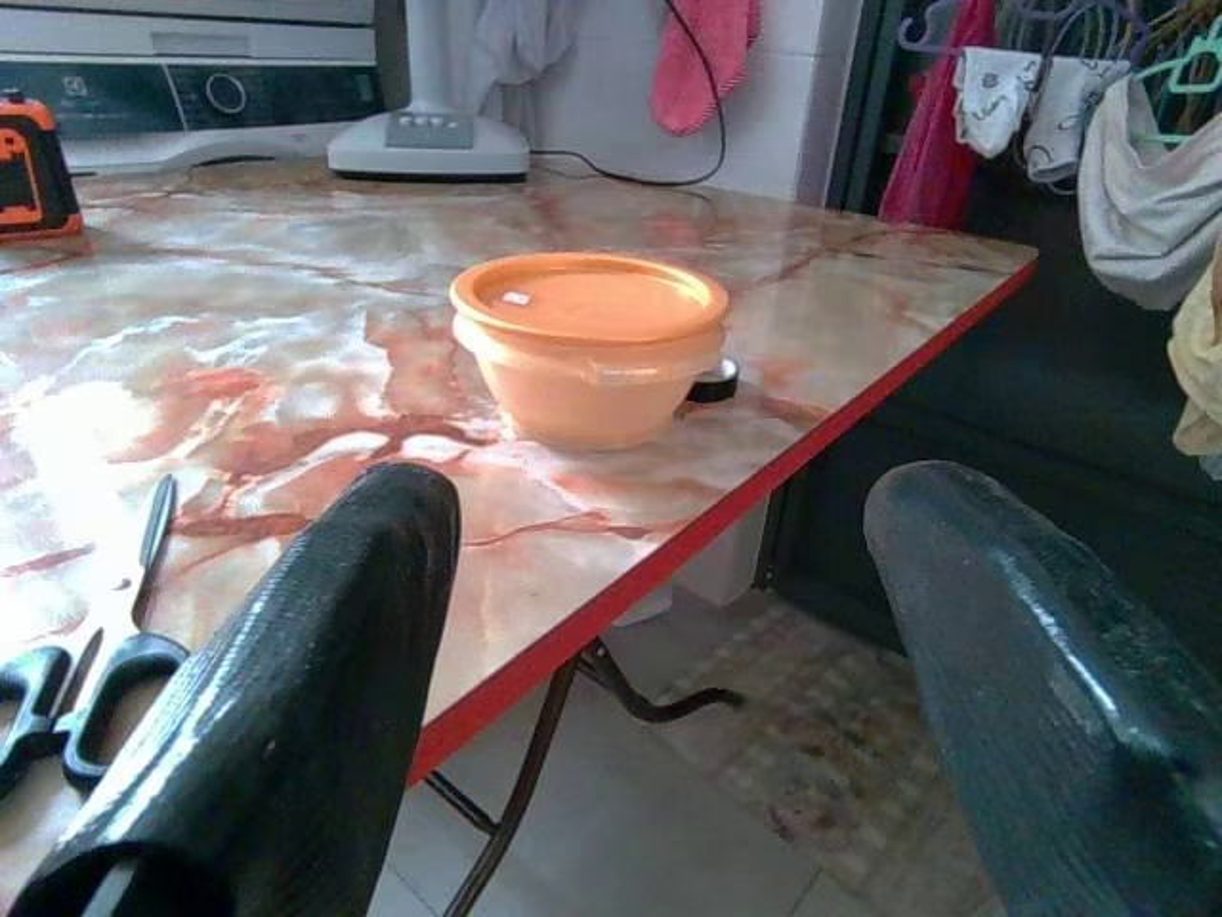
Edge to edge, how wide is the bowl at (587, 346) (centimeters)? That'd be about 11 cm.
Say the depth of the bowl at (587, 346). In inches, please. It's 12 in away.
